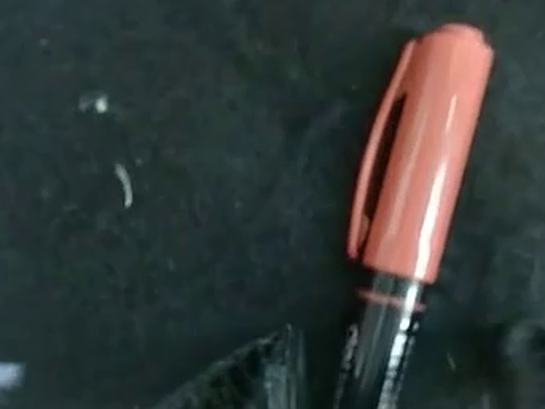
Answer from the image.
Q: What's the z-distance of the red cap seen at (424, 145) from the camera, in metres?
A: 0.127 metres
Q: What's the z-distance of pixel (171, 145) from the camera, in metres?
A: 0.136 metres
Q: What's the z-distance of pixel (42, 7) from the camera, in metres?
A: 0.137 metres
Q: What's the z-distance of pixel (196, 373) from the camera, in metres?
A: 0.134 metres
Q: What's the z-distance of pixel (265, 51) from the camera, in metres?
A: 0.136 metres
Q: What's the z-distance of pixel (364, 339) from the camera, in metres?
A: 0.128 metres
